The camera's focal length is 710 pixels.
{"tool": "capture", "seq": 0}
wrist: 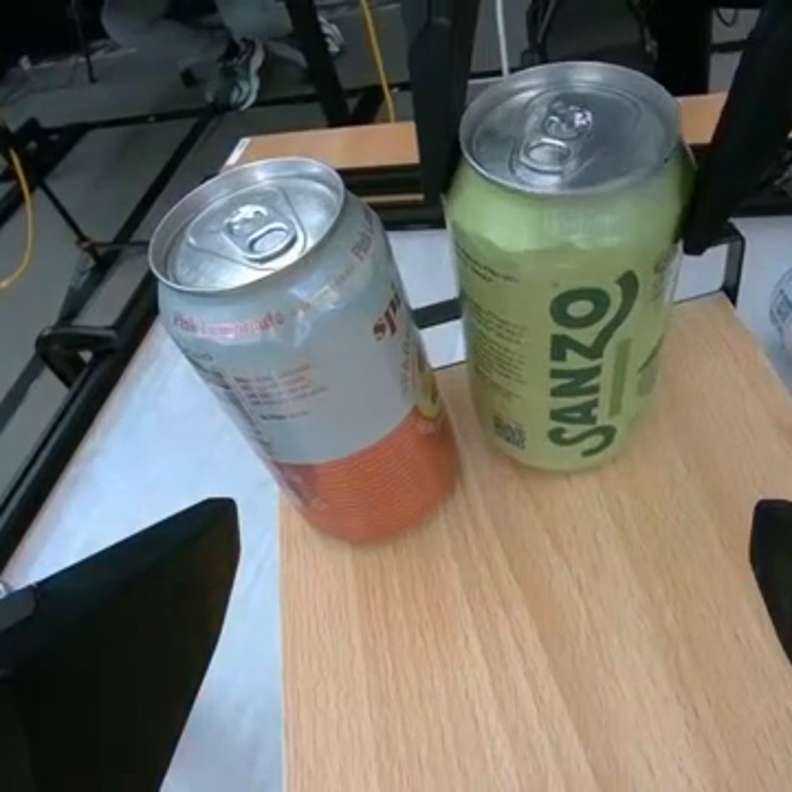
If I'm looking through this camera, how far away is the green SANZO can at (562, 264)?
7.1 inches

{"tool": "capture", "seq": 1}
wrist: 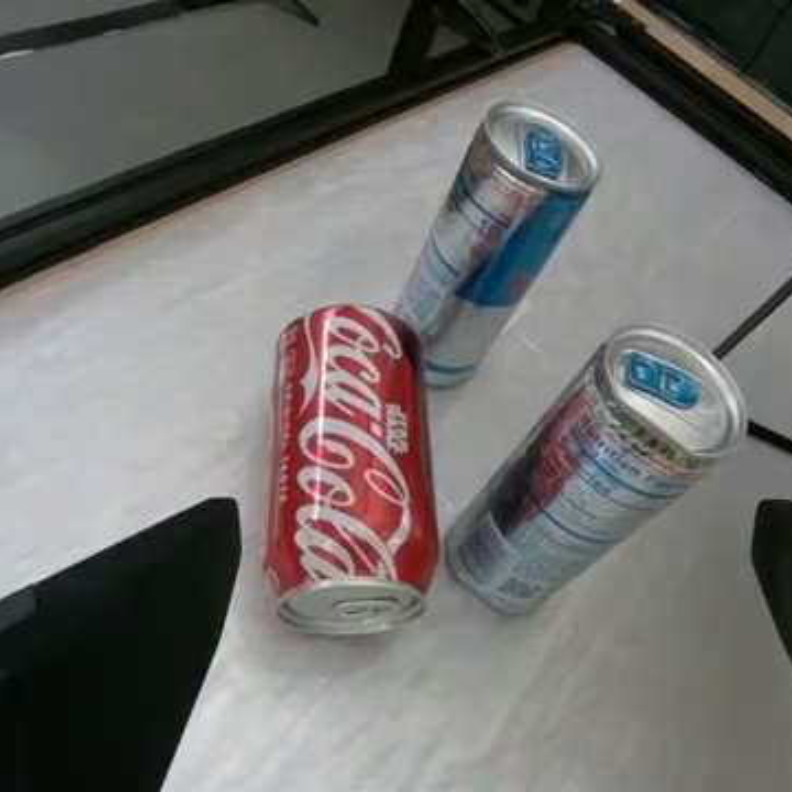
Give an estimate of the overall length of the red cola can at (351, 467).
5.0 inches

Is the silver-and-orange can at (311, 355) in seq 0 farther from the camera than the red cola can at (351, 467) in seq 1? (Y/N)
N

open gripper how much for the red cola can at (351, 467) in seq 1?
2.2 inches

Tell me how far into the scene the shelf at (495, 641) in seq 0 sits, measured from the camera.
8.9 inches

